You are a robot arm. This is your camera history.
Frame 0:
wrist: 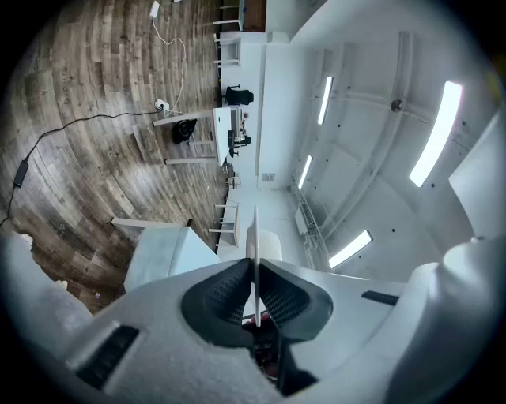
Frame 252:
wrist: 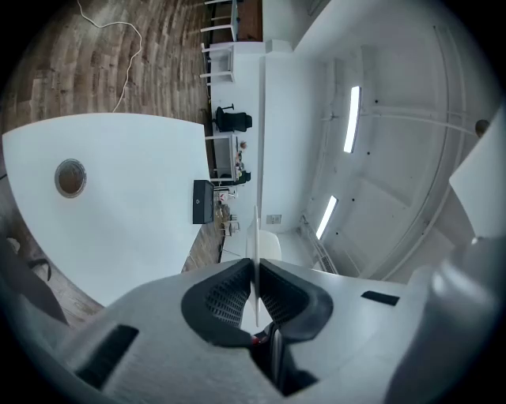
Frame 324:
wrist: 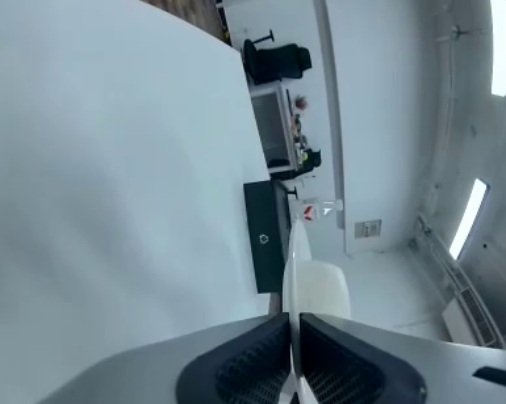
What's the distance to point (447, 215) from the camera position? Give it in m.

Approximately 2.32 m

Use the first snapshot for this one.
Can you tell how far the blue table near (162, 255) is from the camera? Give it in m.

Approximately 0.43 m

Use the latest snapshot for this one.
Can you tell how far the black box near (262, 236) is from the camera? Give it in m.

Approximately 0.39 m

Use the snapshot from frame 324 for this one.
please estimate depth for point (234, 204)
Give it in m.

Approximately 0.37 m

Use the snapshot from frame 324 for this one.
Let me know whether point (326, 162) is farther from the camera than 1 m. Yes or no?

Yes

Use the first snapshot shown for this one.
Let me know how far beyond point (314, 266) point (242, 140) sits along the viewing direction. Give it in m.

Approximately 1.16 m

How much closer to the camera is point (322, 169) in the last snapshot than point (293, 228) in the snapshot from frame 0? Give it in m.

1.00 m

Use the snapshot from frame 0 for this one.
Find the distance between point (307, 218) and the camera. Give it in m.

Approximately 3.40 m

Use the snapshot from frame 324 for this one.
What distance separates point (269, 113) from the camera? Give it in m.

Approximately 2.84 m

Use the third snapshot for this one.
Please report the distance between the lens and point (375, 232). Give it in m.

Approximately 3.43 m

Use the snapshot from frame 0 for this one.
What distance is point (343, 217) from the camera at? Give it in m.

Approximately 2.41 m

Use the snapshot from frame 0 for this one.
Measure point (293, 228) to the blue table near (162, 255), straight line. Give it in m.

Approximately 4.21 m

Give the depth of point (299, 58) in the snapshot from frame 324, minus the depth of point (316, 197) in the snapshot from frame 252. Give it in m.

-1.04 m

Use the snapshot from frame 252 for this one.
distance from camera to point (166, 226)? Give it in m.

Approximately 0.37 m

